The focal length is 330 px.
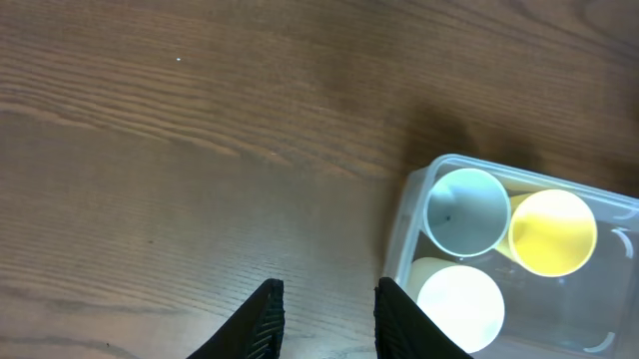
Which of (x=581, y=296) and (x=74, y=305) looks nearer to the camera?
(x=74, y=305)

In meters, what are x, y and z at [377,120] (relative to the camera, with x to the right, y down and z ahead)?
(0.064, -0.069, 0.371)

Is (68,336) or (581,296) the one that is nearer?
(68,336)

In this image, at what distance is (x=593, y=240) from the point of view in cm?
28.5

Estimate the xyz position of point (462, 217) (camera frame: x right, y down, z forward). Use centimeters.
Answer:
(14.7, 3.9, 33.6)

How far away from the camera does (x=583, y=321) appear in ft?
1.24

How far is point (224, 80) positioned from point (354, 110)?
0.15 meters

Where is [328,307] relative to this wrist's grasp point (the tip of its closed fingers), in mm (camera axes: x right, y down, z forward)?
(9, 111, 271)

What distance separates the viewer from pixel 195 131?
362 mm

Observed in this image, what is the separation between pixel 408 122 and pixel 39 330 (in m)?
0.47

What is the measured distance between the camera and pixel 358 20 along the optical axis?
372 mm

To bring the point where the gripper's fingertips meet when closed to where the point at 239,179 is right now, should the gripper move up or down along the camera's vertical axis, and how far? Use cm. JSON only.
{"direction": "up", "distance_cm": 3.5}

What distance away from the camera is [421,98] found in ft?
1.23

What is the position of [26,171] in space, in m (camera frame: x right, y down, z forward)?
(-0.325, -0.010, 0.353)

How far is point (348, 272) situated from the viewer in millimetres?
368

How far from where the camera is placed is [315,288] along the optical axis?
366 mm

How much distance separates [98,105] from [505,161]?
0.47 m

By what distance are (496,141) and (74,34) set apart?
495 millimetres

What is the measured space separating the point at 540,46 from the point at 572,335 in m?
0.34

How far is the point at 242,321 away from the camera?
0.221ft

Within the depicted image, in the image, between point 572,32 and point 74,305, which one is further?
point 572,32

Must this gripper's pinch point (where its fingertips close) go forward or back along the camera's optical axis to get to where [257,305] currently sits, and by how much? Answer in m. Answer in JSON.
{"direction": "back", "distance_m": 0.020}

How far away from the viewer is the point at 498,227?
11.46 inches

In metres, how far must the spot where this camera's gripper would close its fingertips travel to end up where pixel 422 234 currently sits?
0.28

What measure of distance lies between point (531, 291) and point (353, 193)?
239mm
